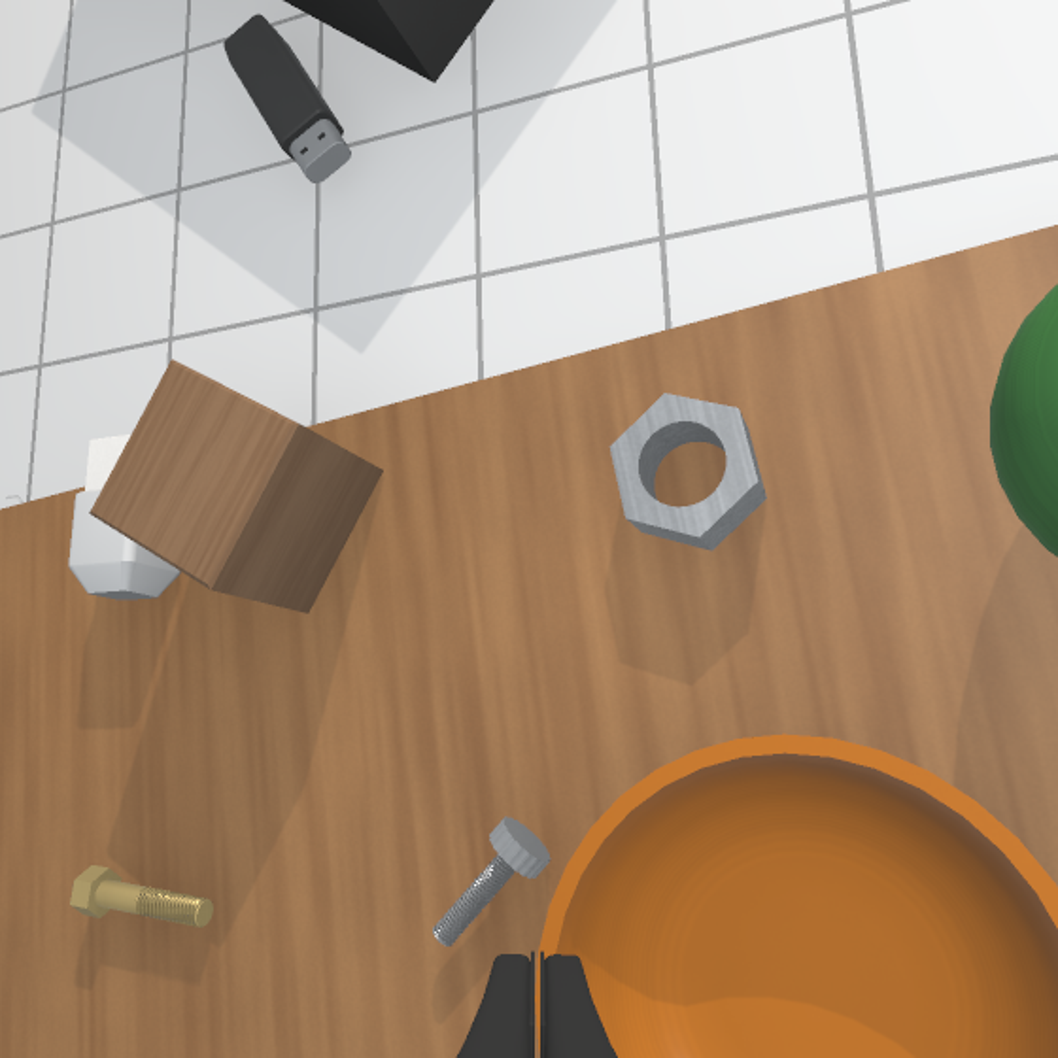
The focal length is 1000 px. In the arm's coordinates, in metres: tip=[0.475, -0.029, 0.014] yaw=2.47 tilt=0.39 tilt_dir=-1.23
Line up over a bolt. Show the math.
Bolt: pixel (492, 879)
Where the gripper would land: (575, 968)
Gap right in the image ≈ -0.019 m
Gap up in the image ≈ 0.013 m
Image right, in the arm's axes = (cos(yaw), sin(yaw)) = (cos(2.47), sin(2.47)) = (-0.783, 0.622)
Image up, in the arm's axes = (-sin(yaw), cos(yaw)) = (-0.622, -0.783)
Move = gap right * image right + gap up * image up = -0.019 * (-0.783, 0.622) + 0.013 * (-0.622, -0.783) = (0.007, -0.022) m
New position = tip + move = (0.475, -0.029) + (0.007, -0.022) = (0.482, -0.051) m
Distance to move = sqrt(0.007^2 + (-0.022)^2) = 0.023 m
Lined up to begin with (within 0.02 m)? 0.023 >= 0.02, so no
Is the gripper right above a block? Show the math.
Block: pixel (235, 492)
Where the gripper would land: (575, 968)
Gap right in the image ≈ -0.063 m
Gap up in the image ≈ 0.085 m
Image right, in the arm's axes = (cos(yaw), sin(yaw)) = (cos(2.47), sin(2.47)) = (-0.783, 0.622)
Image up, in the arm's axes = (-sin(yaw), cos(yaw)) = (-0.622, -0.783)
Move = gap right * image right + gap up * image up = -0.063 * (-0.783, 0.622) + 0.085 * (-0.622, -0.783) = (-0.004, -0.106) m
New position = tip + move = (0.475, -0.029) + (-0.004, -0.106) = (0.471, -0.135) m
Distance to move = sqrt((-0.004)^2 + (-0.106)^2) = 0.106 m
Lined up (within 0.02 m)? 0.106 >= 0.02, so no
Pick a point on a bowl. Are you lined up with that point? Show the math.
Bowl: pixel (809, 913)
Where the gripper would land: (575, 968)
Gap right in the image ≈ 0.039 m
Gap up in the image ≈ 0.009 m
Image right, in the arm's axes = (cos(yaw), sin(yaw)) = (cos(2.47), sin(2.47)) = (-0.783, 0.622)
Image up, in the arm's axes = (-sin(yaw), cos(yaw)) = (-0.622, -0.783)
Move = gap right * image right + gap up * image up = 0.039 * (-0.783, 0.622) + 0.009 * (-0.622, -0.783) = (-0.036, 0.017) m
New position = tip + move = (0.475, -0.029) + (-0.036, 0.017) = (0.439, -0.012) m
Distance to move = sqrt((-0.036)^2 + 0.017^2) = 0.040 m
Lined up (within 0.02 m)? 0.040 >= 0.02, so no
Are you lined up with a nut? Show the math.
Nut: pixel (667, 435)
Where the gripper would land: (575, 968)
Gap right in the image ≈ 0.017 m
Gap up in the image ≈ 0.098 m
Image right, in the arm's axes = (cos(yaw), sin(yaw)) = (cos(2.47), sin(2.47)) = (-0.783, 0.622)
Image up, in the arm's axes = (-sin(yaw), cos(yaw)) = (-0.622, -0.783)
Move = gap right * image right + gap up * image up = 0.017 * (-0.783, 0.622) + 0.098 * (-0.622, -0.783) = (-0.074, -0.066) m
New position = tip + move = (0.475, -0.029) + (-0.074, -0.066) = (0.401, -0.095) m
Distance to move = sqrt((-0.074)^2 + (-0.066)^2) = 0.099 m
Lined up (within 0.02 m)? 0.099 >= 0.02, so no
